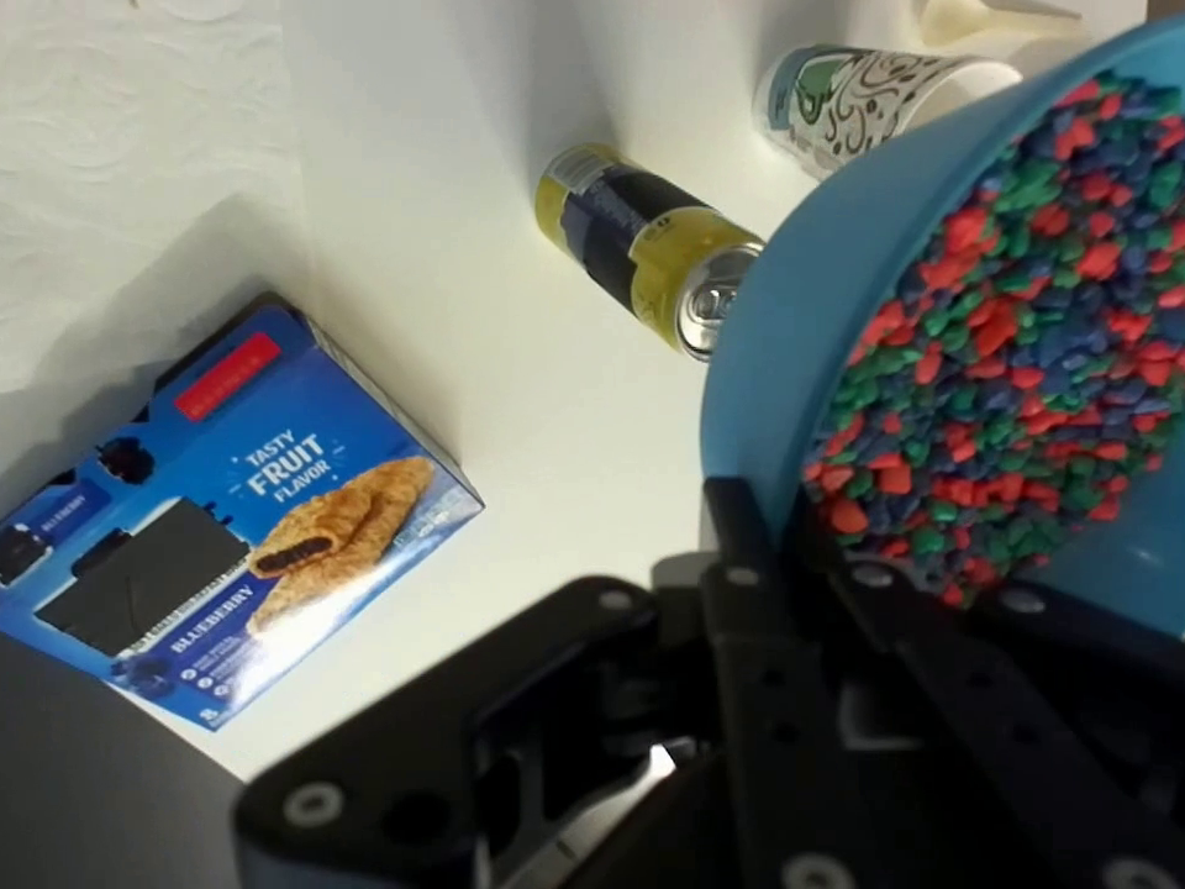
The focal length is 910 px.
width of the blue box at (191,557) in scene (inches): 7.8
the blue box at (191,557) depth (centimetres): 43.5
